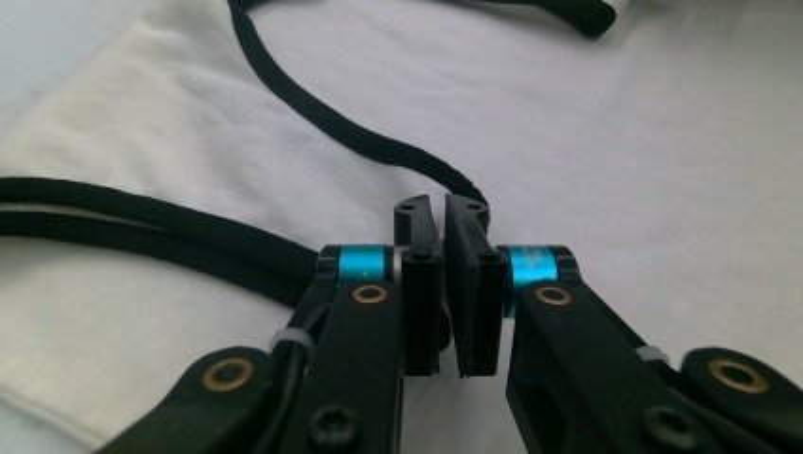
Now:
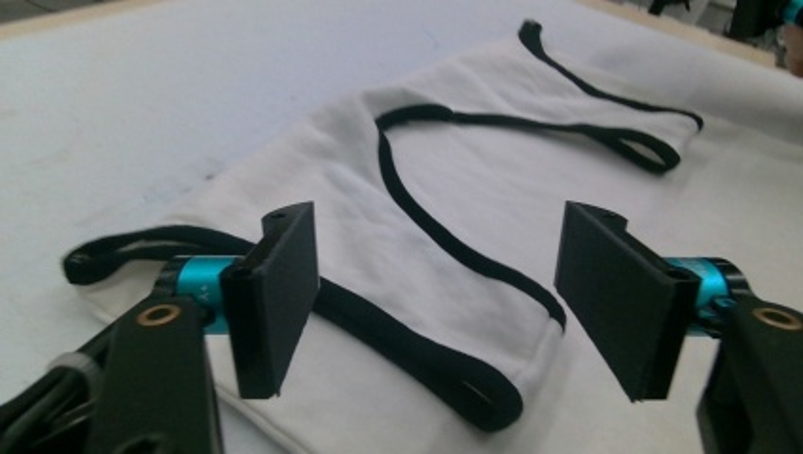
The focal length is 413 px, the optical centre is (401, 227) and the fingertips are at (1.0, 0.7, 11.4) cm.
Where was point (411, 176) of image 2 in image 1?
[285, 52]
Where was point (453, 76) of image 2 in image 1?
out of view
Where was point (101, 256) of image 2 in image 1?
out of view
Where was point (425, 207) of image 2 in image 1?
[306, 87]
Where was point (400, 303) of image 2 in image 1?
[286, 217]
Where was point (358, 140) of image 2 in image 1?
[209, 27]
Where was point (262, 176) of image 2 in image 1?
[89, 97]
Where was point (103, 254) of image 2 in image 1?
out of view
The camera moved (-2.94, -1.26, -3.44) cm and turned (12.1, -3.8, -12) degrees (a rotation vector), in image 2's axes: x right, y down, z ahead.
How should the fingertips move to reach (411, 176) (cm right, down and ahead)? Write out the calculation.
Match in image 1: (285, 52)
Lens distortion: small
With the camera's turn undone = (285, 52) rotated by (-12.1, 3.8, 12) degrees = (348, 133)
Parallax in x = 348 - 411 = -63 px
Pixels from centre = 348 - 401 = -53 px
Depth = (focal length * move right - pixels from centre * move ahead) / parallax = (413 * (-2.94) - (-53) * (-3.44)) / (-63) = (-1214.22 - 182.32) / (-63) = -1396.54 / (-63) = 22.2 cm
Right of the camera = (x - centre x) * depth / focal length = (411 - 401) * 22.2 / 413 = 0.5 cm
Down from the camera = (y - centre y) * depth / focal length = (176 - 227) * 22.2 / 413 = -2.7 cm
From the fingertips = (right, down, depth) - fingertips = (0.5, -2.7, 22.2) - (1.0, 0.7, 11.4) = (-0.5, -3.4, 10.8) cm
Between the fingers? no
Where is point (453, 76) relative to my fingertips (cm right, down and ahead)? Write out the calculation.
Match in image 1: out of view, so can't triangulate
Estimated depth ~ 30.2 cm
Right of the camera = (x - centre x) * depth / focal length = (453 - 401) * 30.2 / 413 = 3.8 cm
Down from the camera = (y - centre y) * depth / focal length = (76 - 227) * 30.2 / 413 = -11.0 cm
From the fingertips = (right, down, depth) - fingertips = (3.8, -11.0, 30.2) - (1.0, 0.7, 11.4) = (2.8, -11.7, 18.8) cm
Between the fingers? no
